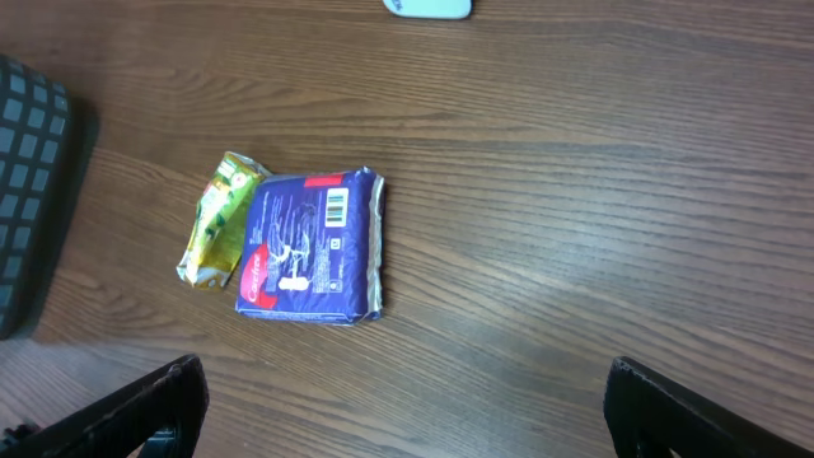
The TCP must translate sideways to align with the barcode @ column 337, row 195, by 56 mm left.
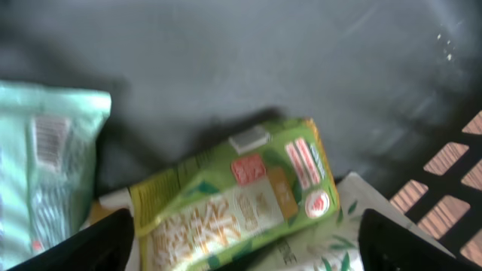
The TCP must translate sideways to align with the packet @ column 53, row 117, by 100 mm left.
